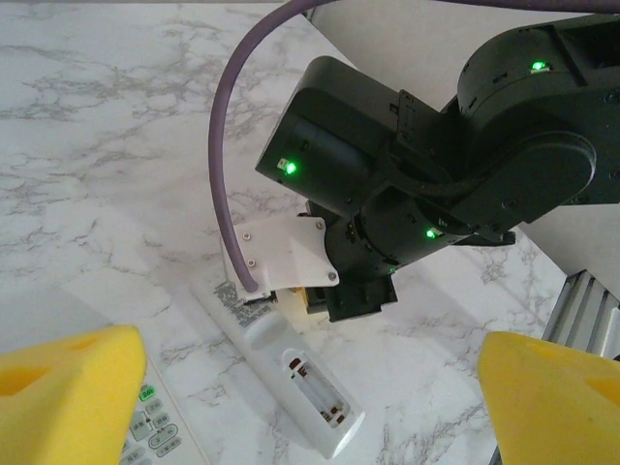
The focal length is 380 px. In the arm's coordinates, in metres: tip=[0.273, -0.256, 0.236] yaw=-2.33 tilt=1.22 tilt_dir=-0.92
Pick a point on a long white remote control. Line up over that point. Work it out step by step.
Long white remote control: pixel (160, 438)
Where the gripper would land: (180, 457)
Gap right in the picture: about -0.016 m
Gap up in the picture: about 0.010 m
Picture right, in the arm's axes = (cos(yaw), sin(yaw)) = (cos(-2.33), sin(-2.33)) = (-0.688, -0.725)
Picture up, in the arm's axes = (-sin(yaw), cos(yaw)) = (0.725, -0.688)
Move = gap right * picture right + gap up * picture up = -0.016 * (-0.688, -0.725) + 0.010 * (0.725, -0.688) = (0.018, 0.005) m
Target = tip + move = (0.273, -0.256) + (0.018, 0.005) = (0.291, -0.251) m
Length of the move = sqrt(0.018^2 + 0.005^2) = 0.019 m
Lined up before moving (within 0.02 m)? 0.019 < 0.02, so yes
